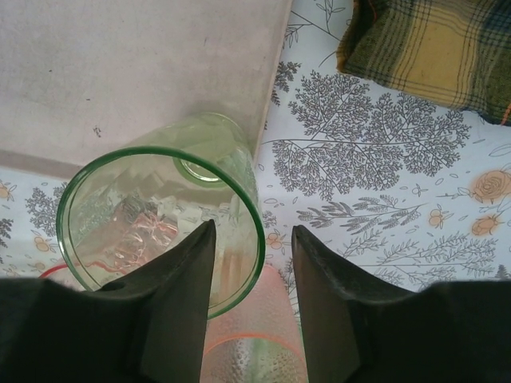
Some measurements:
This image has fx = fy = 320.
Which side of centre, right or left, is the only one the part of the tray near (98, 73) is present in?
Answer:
left
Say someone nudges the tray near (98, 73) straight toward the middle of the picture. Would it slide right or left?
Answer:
right
